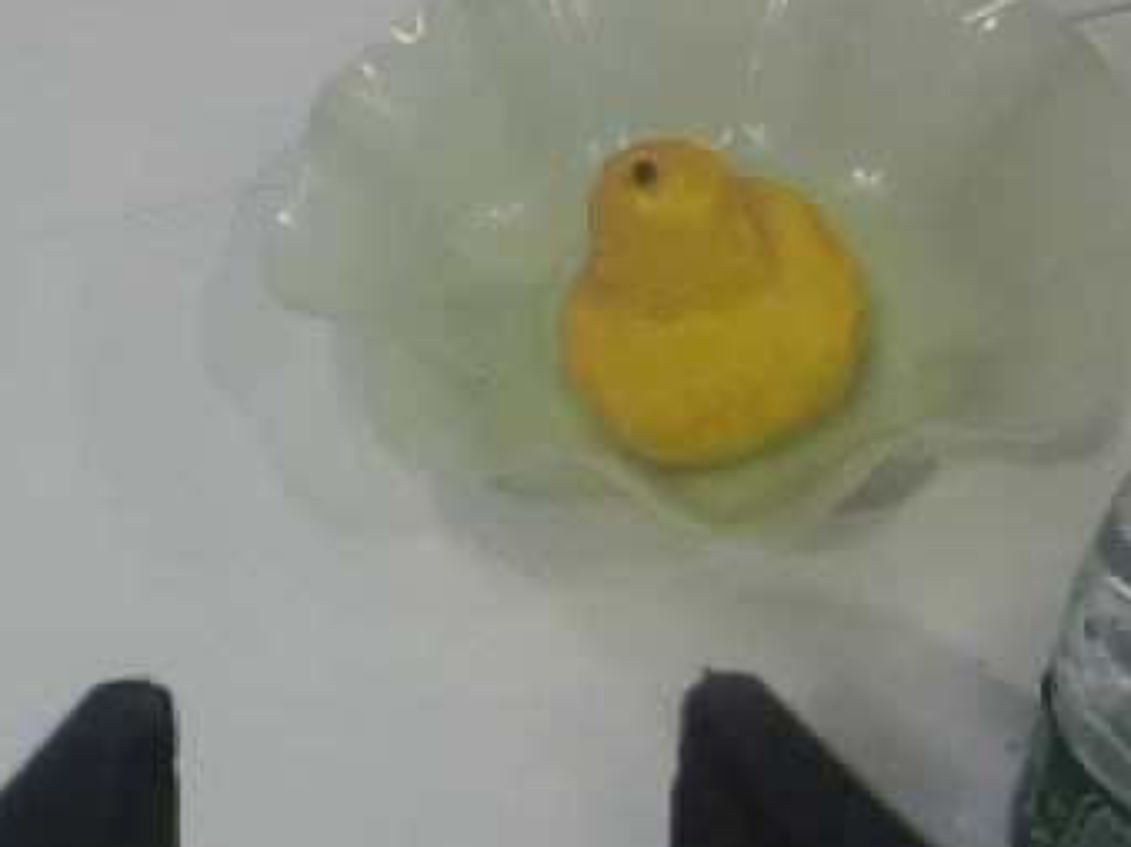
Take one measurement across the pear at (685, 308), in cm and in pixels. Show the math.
Actual span ≈ 7.0 cm
Endpoints: (585, 261), (846, 386)
Span in pixels = √((846 - 585)² + (386 - 261)²) = 289 px
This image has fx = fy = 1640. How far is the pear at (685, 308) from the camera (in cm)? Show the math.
Distance = focal length × actual span / span in pixels = 1640 × 7.0 / 289 = 39.7 cm
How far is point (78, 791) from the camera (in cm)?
9.8
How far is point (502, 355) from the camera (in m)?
0.449
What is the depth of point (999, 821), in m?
0.347
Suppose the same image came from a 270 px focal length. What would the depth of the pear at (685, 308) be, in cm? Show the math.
Distance = focal length × actual span / span in pixels = 270 × 7.0 / 289 = 6.5 cm
